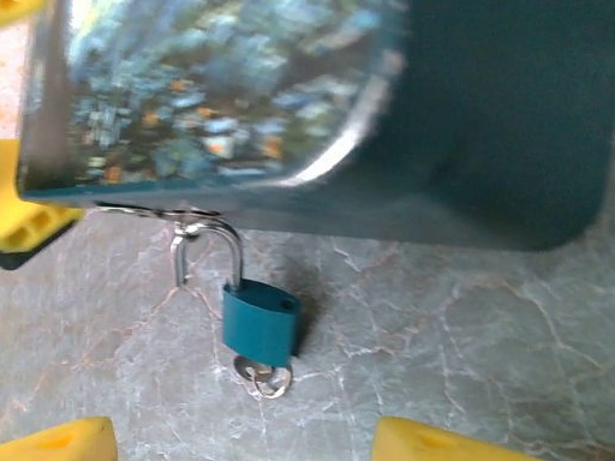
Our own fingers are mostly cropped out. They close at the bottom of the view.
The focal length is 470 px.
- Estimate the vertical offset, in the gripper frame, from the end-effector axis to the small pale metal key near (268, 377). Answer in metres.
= down by 0.036
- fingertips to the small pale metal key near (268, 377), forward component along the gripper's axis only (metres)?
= 0.062
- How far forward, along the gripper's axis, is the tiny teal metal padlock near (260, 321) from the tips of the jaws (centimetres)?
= 5.1
